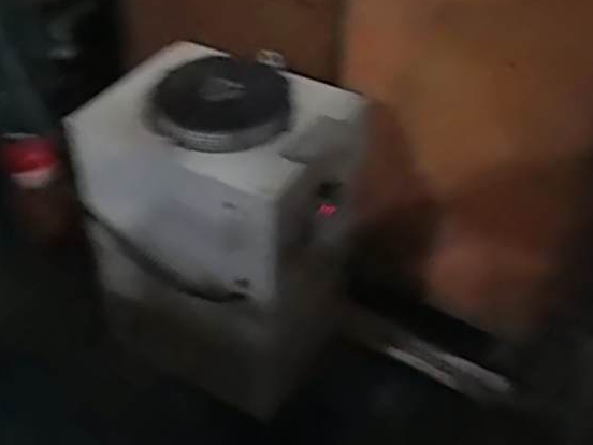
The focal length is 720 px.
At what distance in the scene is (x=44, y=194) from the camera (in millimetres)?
1819

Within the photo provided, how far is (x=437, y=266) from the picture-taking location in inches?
69.90

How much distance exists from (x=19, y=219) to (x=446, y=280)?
1095 mm

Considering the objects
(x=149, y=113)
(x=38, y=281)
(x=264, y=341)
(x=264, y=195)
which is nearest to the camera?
(x=264, y=195)

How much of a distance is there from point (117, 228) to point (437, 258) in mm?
775

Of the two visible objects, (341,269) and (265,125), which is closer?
(265,125)

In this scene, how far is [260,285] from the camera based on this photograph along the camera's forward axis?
4.502 ft

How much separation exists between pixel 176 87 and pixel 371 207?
1.839ft

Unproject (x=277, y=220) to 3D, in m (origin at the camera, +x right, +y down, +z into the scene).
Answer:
(-0.034, -0.004, 1.282)

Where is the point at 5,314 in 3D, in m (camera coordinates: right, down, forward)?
(-0.759, 0.239, 1.856)

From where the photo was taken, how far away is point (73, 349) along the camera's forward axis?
1890 mm

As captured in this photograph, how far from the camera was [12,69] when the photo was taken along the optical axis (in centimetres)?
155.4

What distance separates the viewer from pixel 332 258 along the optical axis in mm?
1754

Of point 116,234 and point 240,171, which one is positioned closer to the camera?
point 240,171

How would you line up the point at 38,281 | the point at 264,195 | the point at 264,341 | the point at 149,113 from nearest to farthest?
the point at 264,195
the point at 149,113
the point at 264,341
the point at 38,281

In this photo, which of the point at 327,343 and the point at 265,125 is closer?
the point at 265,125

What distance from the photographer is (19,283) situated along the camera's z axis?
1.86m

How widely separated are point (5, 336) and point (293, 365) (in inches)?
29.79

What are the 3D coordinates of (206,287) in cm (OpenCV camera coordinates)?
(-18.1, 13.0, 144.5)

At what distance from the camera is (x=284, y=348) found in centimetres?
173.9

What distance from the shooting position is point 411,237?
5.719 ft

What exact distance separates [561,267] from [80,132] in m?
1.15

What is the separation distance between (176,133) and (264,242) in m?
0.27
